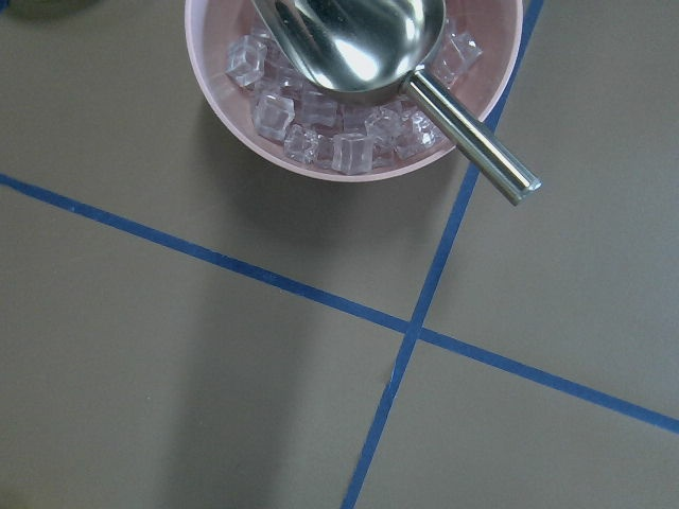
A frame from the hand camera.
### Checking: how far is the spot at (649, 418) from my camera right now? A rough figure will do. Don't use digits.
thirty-nine centimetres

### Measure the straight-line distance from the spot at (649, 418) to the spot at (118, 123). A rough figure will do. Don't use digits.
forty-nine centimetres

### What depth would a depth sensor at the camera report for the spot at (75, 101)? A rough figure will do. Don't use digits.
forty centimetres

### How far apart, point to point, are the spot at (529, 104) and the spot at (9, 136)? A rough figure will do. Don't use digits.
forty-two centimetres

